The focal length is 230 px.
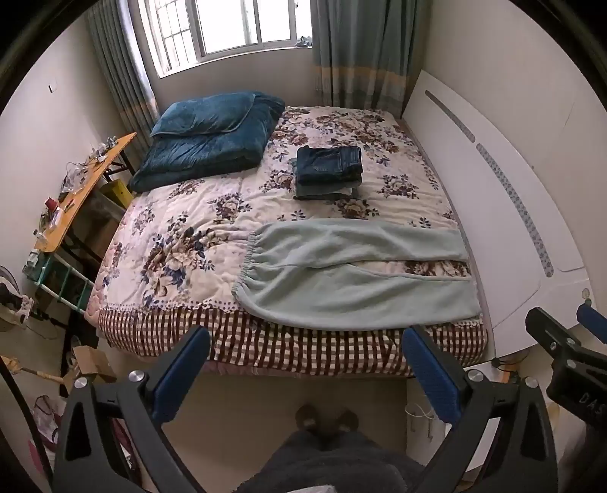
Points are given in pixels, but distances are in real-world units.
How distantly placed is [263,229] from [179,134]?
972mm

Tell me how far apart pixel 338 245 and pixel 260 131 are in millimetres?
867

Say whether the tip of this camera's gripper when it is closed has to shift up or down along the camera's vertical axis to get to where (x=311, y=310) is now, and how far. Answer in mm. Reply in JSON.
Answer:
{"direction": "down", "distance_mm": 143}

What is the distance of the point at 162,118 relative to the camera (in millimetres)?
1201

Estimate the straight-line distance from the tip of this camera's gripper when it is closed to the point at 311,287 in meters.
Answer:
0.69

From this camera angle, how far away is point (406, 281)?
2.619 feet

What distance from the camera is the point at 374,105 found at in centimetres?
167.8

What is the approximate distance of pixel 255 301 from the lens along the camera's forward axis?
0.77m

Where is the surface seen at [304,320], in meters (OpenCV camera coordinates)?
(-0.004, 0.204, 0.732)

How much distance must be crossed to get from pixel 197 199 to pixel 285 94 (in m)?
1.36

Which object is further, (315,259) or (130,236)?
(130,236)

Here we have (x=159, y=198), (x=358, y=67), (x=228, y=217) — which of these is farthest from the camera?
(x=358, y=67)

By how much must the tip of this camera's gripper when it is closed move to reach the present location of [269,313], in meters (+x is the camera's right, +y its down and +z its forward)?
(-0.117, 0.149, 0.613)

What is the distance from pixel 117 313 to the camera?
78.2cm

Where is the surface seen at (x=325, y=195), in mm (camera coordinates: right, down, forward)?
(94, -281, 1044)

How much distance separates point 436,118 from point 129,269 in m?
1.98

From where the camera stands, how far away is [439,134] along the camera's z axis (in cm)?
114.6

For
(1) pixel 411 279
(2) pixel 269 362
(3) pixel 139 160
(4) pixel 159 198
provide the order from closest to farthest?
(2) pixel 269 362, (1) pixel 411 279, (4) pixel 159 198, (3) pixel 139 160

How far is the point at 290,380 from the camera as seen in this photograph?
1086 mm

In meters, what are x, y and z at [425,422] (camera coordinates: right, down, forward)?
(0.522, 0.716, 0.721)

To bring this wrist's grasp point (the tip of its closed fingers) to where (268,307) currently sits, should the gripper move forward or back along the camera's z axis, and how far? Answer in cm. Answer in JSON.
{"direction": "forward", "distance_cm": 63.4}

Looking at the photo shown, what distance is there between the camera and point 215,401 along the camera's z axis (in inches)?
40.07

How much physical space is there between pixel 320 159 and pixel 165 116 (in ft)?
3.98

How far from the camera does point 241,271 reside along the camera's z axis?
2.811 ft

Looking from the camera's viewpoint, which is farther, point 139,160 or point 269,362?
point 139,160

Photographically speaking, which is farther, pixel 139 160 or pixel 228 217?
pixel 139 160

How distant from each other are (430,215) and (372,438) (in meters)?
1.14
